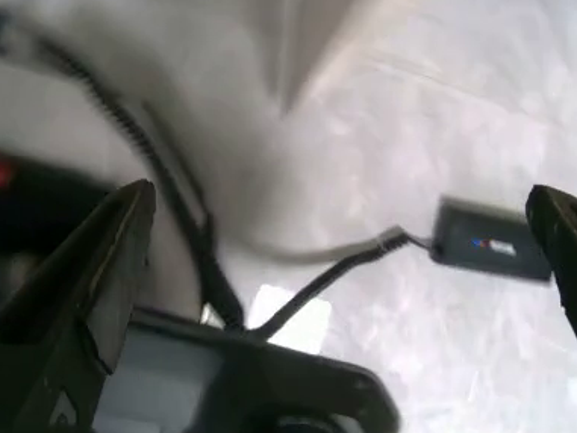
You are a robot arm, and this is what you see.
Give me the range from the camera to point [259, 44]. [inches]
~29.8 inches
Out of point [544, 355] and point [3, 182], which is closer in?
point [3, 182]
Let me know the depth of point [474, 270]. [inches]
~32.9 inches
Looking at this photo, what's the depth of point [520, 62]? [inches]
~32.3 inches
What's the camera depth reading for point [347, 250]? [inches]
~32.2 inches
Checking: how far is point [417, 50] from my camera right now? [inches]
~30.8 inches
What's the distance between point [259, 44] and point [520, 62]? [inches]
~17.4 inches
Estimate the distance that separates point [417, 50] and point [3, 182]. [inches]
~24.0 inches
